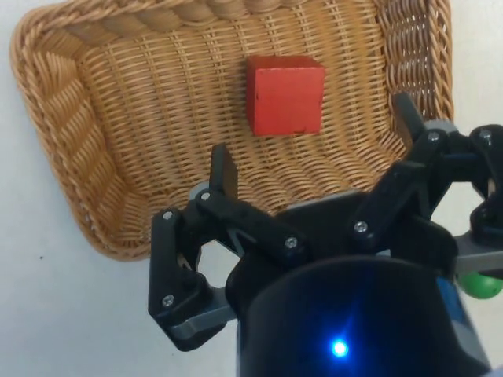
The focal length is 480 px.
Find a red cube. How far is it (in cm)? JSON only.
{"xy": [284, 84], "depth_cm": 34.5}
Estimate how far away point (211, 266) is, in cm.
47.3
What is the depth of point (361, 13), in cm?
38.6
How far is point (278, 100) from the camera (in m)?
0.350
